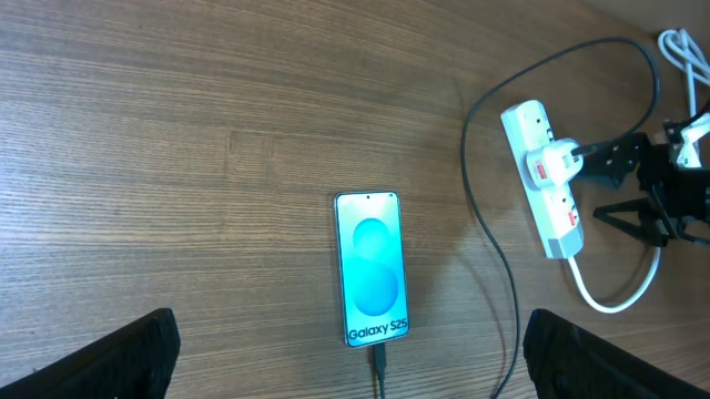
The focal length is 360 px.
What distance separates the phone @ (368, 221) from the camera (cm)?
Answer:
35
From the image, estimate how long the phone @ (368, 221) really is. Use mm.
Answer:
145
